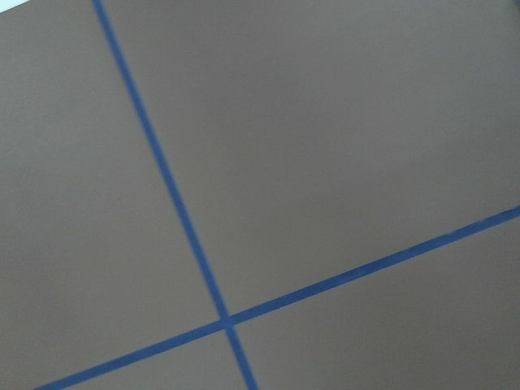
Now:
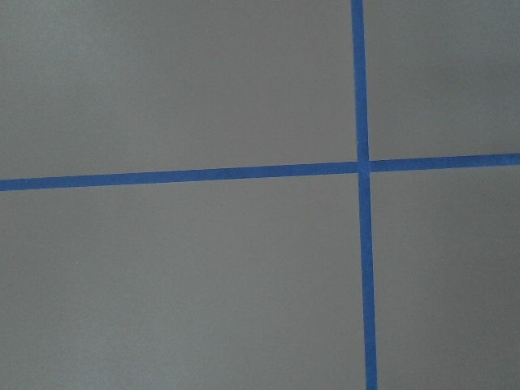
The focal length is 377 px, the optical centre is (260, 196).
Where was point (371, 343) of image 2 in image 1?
out of view
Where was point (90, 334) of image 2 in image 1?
out of view
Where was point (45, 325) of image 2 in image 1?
out of view
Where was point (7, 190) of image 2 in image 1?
out of view
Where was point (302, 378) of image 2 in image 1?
out of view
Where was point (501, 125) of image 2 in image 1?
[419, 183]
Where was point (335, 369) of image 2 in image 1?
out of view
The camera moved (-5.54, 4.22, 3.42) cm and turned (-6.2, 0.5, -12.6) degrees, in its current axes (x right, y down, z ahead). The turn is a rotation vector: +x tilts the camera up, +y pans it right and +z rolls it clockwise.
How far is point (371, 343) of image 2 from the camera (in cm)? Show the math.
In image 1: out of view, so can't triangulate
Estimated depth ~ 33.5 cm
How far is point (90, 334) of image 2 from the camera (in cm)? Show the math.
In image 1: out of view, so can't triangulate
Estimated depth ~ 34.9 cm
